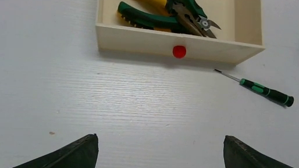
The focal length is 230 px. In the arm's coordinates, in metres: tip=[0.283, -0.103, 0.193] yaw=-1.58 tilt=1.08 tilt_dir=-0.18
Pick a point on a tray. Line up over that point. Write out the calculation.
Tray: at (137, 38)
Going straight down, the gripper lands at: (127, 147)
Error right in the image ~ 0.002 m
Error up in the image ~ 0.134 m
Image right, in the arm's axes = (cos(yaw), sin(yaw)) = (cos(-1.58), sin(-1.58)) = (-0.009, -1.000)
Image up, in the arm's axes = (-sin(yaw), cos(yaw)) = (1.000, -0.009)
Move = error right * image right + error up * image up = 0.002 * (-0.009, -1.000) + 0.134 * (1.000, -0.009) = (0.134, -0.003) m
Target = tip + move = (0.283, -0.103) + (0.134, -0.003) = (0.417, -0.106) m
Distance to move = sqrt(0.134**2 + (-0.003)**2) = 0.134 m
Lined up already (within 0.02 m)? 0.134 >= 0.02, so no
